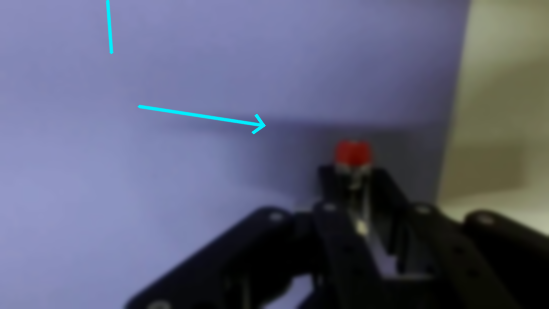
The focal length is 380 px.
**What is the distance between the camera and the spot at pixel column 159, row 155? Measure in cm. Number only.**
17.5

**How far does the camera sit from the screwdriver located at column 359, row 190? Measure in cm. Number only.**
16.1

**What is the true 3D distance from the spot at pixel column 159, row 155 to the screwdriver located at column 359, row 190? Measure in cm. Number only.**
9.2

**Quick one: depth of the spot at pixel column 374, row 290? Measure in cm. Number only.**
8.1

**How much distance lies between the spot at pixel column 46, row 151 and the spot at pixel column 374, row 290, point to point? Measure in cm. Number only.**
16.0

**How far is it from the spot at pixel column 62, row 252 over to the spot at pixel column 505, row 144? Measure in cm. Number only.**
21.7

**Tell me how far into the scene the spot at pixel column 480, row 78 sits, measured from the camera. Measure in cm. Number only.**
16.4

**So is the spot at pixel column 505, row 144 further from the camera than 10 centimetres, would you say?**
yes

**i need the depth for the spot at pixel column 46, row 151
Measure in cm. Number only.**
17.6

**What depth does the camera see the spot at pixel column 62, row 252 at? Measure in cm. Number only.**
18.7

